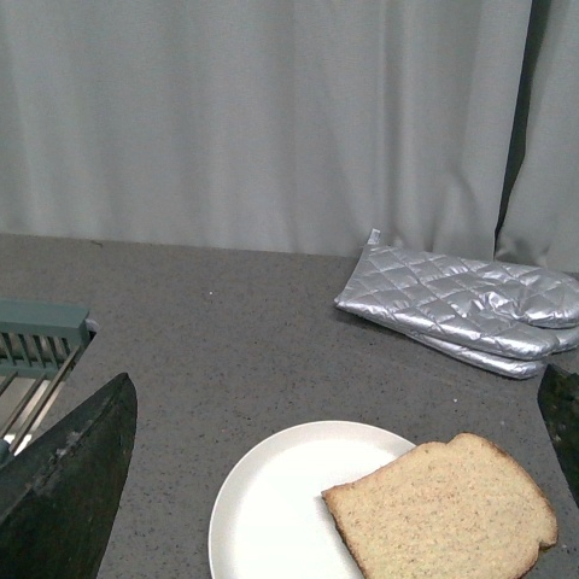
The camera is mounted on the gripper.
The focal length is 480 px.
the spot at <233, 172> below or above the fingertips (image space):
above
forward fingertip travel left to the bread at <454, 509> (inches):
5.2
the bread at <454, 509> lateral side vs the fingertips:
right
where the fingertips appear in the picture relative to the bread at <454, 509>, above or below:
above
